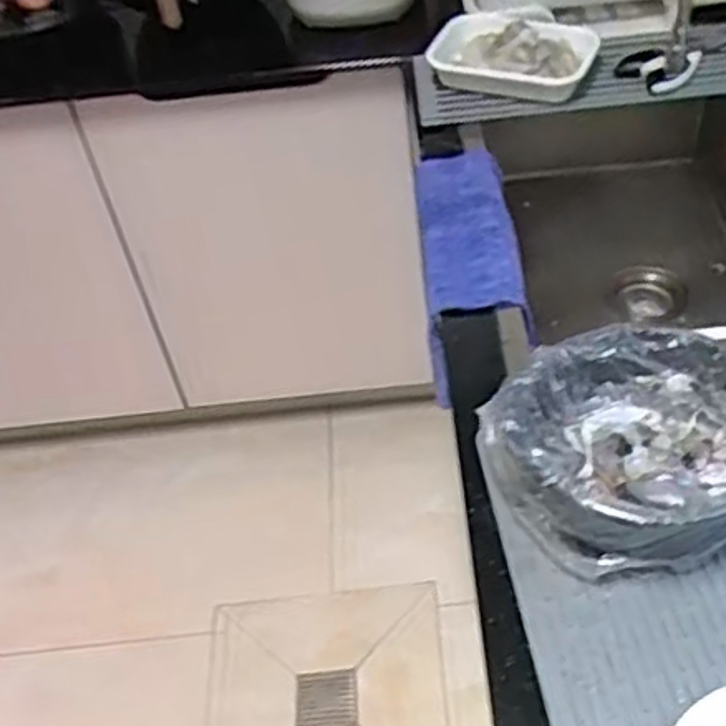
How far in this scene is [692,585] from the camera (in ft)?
2.26

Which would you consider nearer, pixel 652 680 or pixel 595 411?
pixel 652 680

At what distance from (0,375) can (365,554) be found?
0.74m

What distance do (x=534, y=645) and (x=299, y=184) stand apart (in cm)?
105.0

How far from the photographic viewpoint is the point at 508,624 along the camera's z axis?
2.281ft

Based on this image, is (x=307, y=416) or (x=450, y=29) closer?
(x=450, y=29)

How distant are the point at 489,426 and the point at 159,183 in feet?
3.16

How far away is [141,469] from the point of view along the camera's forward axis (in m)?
1.84

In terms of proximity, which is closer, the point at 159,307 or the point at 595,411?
the point at 595,411

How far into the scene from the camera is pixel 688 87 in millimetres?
1169

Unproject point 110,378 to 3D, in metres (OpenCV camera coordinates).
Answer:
(-0.477, 0.033, 1.820)

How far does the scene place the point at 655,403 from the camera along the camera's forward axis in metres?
0.78

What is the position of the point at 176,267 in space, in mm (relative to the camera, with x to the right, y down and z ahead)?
(-325, -165, 1691)

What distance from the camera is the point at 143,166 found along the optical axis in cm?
151.2

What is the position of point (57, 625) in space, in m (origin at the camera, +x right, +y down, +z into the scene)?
(-0.521, 0.451, 1.619)

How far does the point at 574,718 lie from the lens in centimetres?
62.8

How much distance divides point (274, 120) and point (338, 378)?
1.843 feet

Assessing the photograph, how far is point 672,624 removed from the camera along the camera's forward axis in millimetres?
670

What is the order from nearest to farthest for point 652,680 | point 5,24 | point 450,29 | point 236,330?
1. point 652,680
2. point 450,29
3. point 5,24
4. point 236,330

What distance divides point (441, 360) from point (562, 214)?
0.49 metres

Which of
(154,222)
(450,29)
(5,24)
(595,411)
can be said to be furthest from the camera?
(154,222)

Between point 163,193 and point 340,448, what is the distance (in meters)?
0.57

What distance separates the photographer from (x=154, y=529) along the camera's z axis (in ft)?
5.69
